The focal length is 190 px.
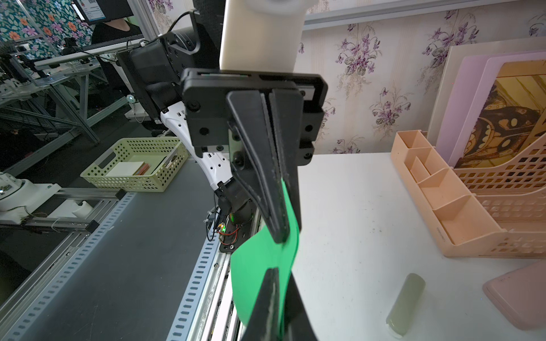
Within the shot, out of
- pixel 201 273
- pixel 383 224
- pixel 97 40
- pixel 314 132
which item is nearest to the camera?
pixel 314 132

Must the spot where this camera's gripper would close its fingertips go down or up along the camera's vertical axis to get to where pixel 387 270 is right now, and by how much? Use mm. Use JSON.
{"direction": "down", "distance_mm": 151}

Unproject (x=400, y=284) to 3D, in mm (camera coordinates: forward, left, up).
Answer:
(387, -254, -217)

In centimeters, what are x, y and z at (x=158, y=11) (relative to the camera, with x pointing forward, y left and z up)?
(52.9, 32.2, 40.6)

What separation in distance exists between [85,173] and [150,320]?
0.547 m

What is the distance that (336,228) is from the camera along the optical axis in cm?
49.2

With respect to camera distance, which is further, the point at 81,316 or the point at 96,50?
the point at 96,50

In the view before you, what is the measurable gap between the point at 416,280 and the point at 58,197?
43.55 inches

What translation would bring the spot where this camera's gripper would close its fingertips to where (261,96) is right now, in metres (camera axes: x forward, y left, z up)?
(0.017, 0.009, 0.090)

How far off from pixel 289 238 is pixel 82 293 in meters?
0.637

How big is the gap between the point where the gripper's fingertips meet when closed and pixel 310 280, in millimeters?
371

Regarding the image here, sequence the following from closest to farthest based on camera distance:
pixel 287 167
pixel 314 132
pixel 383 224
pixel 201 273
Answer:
pixel 287 167
pixel 314 132
pixel 201 273
pixel 383 224

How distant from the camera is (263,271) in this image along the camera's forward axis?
0.121 m

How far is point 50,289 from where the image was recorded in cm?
47.0

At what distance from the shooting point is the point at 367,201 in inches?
21.17

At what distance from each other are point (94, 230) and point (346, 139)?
87.3 centimetres

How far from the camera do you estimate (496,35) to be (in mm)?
485

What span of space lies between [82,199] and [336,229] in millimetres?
870

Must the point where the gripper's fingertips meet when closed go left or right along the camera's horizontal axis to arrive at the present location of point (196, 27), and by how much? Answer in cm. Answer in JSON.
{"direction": "left", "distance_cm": 8.7}

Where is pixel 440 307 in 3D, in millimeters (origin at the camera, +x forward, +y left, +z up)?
(355, -306, -238)

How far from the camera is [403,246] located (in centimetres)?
43.8

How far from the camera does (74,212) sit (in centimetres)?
62.1

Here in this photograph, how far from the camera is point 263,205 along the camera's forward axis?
0.347 ft

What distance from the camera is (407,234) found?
45.7 cm

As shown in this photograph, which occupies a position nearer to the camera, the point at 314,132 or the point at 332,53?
the point at 314,132

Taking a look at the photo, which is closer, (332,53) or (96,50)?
(332,53)

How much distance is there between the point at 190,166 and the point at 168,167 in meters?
0.083
